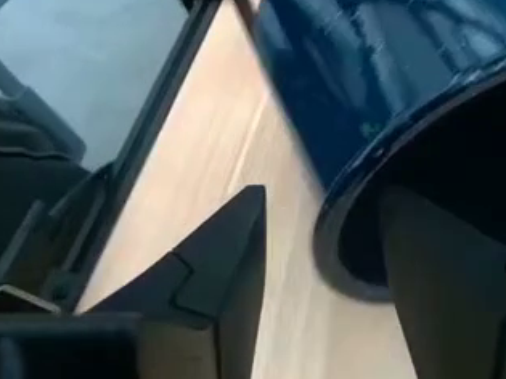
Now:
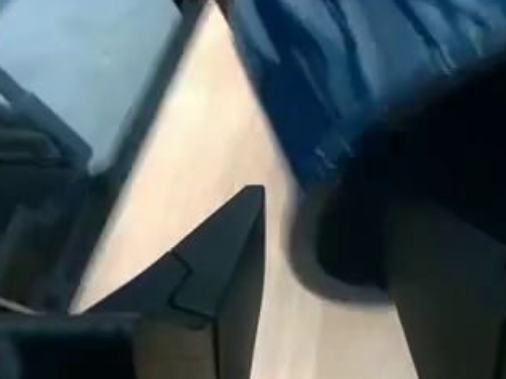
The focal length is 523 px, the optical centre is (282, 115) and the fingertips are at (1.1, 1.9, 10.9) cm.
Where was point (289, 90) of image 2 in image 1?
[309, 94]
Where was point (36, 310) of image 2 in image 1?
[46, 301]
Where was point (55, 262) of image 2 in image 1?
[66, 255]
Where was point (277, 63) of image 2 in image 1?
[296, 67]
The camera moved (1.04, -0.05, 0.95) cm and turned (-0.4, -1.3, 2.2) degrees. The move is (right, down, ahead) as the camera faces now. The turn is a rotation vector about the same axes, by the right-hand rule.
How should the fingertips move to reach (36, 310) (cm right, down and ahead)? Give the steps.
Match in image 1: (46, 301)
Lens distortion: small
Without the rotation = (46, 301) rotated by (0.4, 1.3, -2.2) degrees = (68, 304)
Disparity in x = 68 - 36 = 32 px
Pixels from centre = 68 - 282 = -214 px
Depth = (focal length * move right - pixels from centre * move ahead) / disparity = (523 * 1.04 - (-214) * 0.95) / 32 = (543.92 - (-203.3)) / 32 = 747.22 / 32 = 23.4 cm
Right of the camera ~ -11.1 cm
Down from the camera ~ 8.8 cm
Offset = (right, down, depth) - fingertips = (-11.1, 8.8, 23.4) - (1.1, 1.9, 10.9) = (-12.2, 6.9, 12.5) cm
Between the fingers? no
